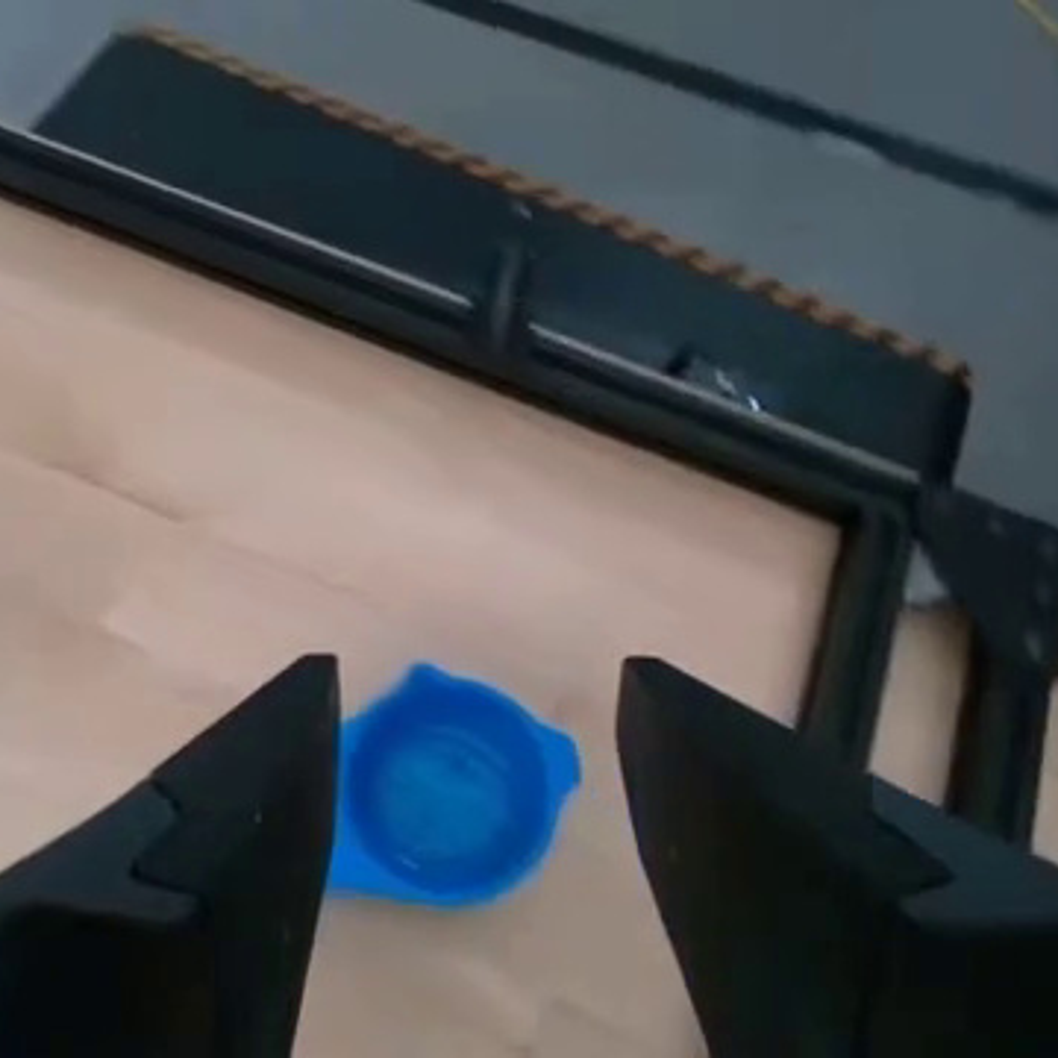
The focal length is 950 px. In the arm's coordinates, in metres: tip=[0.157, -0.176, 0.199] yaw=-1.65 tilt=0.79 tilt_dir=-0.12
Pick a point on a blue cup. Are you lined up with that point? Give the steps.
Blue cup: pixel (451, 780)
Spot straight below the gripper: (409, 852)
Gap right in the image ~ 0.013 m
Gap up in the image ~ 0.021 m
Image right, in the arm's axes = (cos(yaw), sin(yaw)) = (cos(-1.65), sin(-1.65)) = (-0.079, -0.997)
Image up, in the arm's axes = (-sin(yaw), cos(yaw)) = (0.997, -0.079)
Move = gap right * image right + gap up * image up = 0.013 * (-0.079, -0.997) + 0.021 * (0.997, -0.079) = (0.020, -0.015) m
New position = tip + move = (0.157, -0.176) + (0.020, -0.015) = (0.177, -0.191) m
Length of the move = sqrt(0.020**2 + (-0.015)**2) = 0.025 m
Lined up (within 0.02 m)? 0.025 >= 0.02, so no
